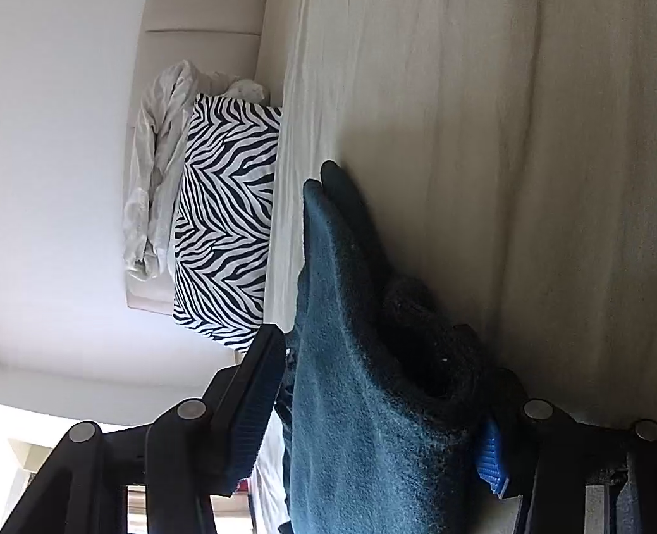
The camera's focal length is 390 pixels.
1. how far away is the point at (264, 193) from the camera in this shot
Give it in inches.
Roughly 29.2 in.
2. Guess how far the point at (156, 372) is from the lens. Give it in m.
2.316 m or so.
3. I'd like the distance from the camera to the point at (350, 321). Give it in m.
Roughly 0.143 m.
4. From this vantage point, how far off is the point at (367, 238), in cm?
Somewhere near 19.6 cm.
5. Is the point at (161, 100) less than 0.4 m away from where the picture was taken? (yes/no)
No.
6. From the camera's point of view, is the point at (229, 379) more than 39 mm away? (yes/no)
Yes.
